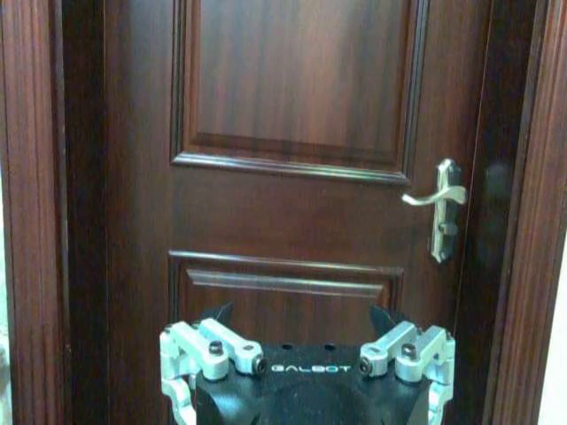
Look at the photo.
Q: Along the viewing direction, how far away is the point at (x=124, y=304)? (in m)
A: 0.525 metres
Q: The point at (x=465, y=391) is further than the point at (x=519, y=193) by how much? (in m)
A: 0.073 metres
Q: The point at (x=230, y=33) from the point at (x=465, y=391), distance? (in m)
A: 0.630 metres
Q: please estimate depth for the point at (x=343, y=305)
(in m)
A: 0.539 metres
Q: does the point at (x=230, y=33) exceed 0.23 metres in distance from the camera
A: yes
Q: Distance from the point at (x=103, y=360) to the point at (x=350, y=320)? (in m)
A: 0.461 metres
Q: I'd like the distance from the camera to the point at (x=103, y=360). (in m)
A: 0.519 metres
